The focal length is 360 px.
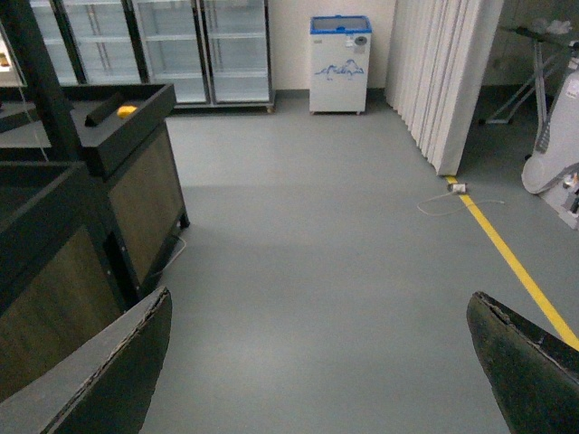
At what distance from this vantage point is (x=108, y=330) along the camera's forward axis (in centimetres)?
7.7

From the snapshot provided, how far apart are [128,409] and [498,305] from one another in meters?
0.091

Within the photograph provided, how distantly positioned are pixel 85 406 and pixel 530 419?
0.298 feet

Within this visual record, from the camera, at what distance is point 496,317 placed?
0.087 metres

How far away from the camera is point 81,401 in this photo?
63mm

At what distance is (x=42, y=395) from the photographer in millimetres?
62

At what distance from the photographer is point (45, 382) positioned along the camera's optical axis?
65 millimetres

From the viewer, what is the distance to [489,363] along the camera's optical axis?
3.53 inches

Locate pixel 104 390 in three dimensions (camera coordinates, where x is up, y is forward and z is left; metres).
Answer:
(-0.033, 0.069, 0.036)

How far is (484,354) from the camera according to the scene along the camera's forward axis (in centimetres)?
9.2

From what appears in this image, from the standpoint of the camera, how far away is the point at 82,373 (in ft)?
0.218

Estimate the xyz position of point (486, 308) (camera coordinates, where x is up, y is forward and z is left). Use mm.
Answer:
(-22, 92, -50)

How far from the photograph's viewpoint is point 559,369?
7.0 cm

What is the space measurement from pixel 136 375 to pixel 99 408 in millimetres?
12

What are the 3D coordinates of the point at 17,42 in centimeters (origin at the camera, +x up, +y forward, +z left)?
(41.7, 83.5, 63.6)

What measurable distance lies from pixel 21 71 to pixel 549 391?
3.706ft
